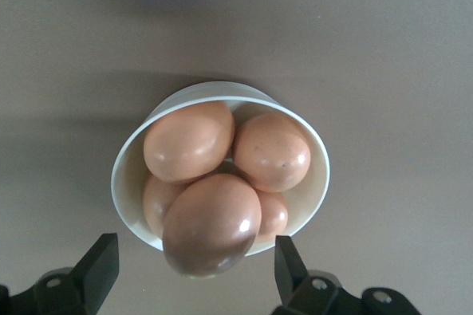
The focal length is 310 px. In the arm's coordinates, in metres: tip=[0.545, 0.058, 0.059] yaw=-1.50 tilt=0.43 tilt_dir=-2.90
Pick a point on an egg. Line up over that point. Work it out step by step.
Egg: at (210, 223)
Spot straight below the gripper: (199, 245)
Error right in the picture: about 0.006 m
Error up in the picture: about 0.025 m
Picture right, in the arm's axes = (cos(yaw), sin(yaw)) = (cos(-1.50), sin(-1.50)) = (0.071, -0.997)
Picture up, in the arm's axes = (-sin(yaw), cos(yaw)) = (0.997, 0.071)
Move = error right * picture right + error up * picture up = 0.006 * (0.071, -0.997) + 0.025 * (0.997, 0.071) = (0.025, -0.004) m
New position = tip + move = (0.545, 0.058) + (0.025, -0.004) = (0.570, 0.054) m
Distance to move = sqrt(0.025^2 + (-0.004)^2) = 0.025 m
Already lined up (within 0.02 m)? 0.025 >= 0.02, so no
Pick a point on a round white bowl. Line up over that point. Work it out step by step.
Round white bowl: at (125, 169)
Spot straight below the gripper: (199, 245)
Error right in the picture: about -0.038 m
Error up in the picture: about 0.035 m
Picture right, in the arm's axes = (cos(yaw), sin(yaw)) = (cos(-1.50), sin(-1.50)) = (0.071, -0.997)
Picture up, in the arm's axes = (-sin(yaw), cos(yaw)) = (0.997, 0.071)
Move = error right * picture right + error up * picture up = -0.038 * (0.071, -0.997) + 0.035 * (0.997, 0.071) = (0.032, 0.040) m
New position = tip + move = (0.545, 0.058) + (0.032, 0.040) = (0.577, 0.098) m
Distance to move = sqrt(0.032^2 + 0.040^2) = 0.051 m
Already lined up (within 0.02 m)? 0.051 >= 0.02, so no
